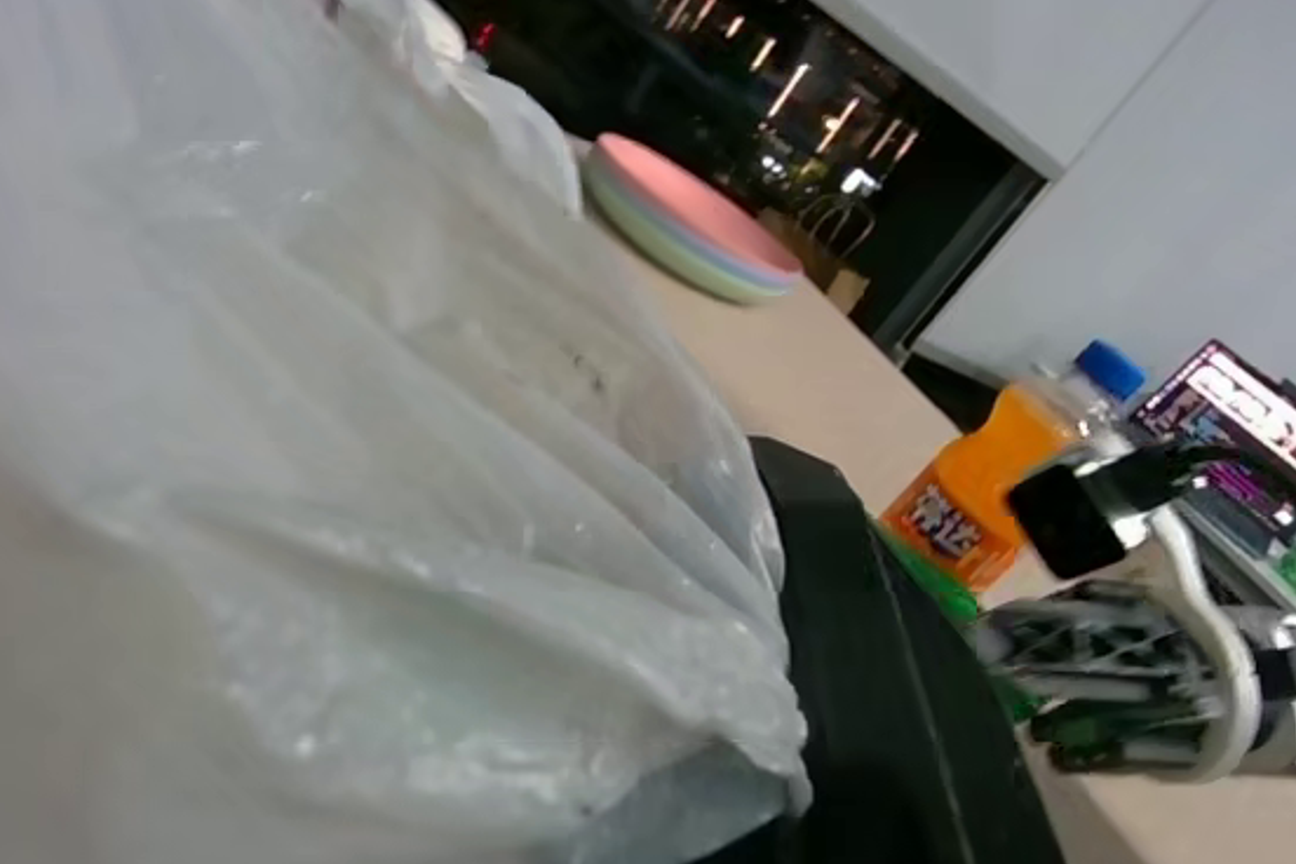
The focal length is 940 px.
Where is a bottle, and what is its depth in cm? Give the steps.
Position in the image: (954, 520)
Edge pixels: (929, 558), (1121, 355)
Span in the image = sqrt((1121 - 929)^2 + (558 - 355)^2) = 279 px
Physical span ≈ 13.6 cm
Depth = focal length * physical span / span in the image = 940 * 13.6 / 279 = 45.8 cm
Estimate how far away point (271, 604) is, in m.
0.06
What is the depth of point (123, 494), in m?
0.07
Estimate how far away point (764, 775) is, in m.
0.06
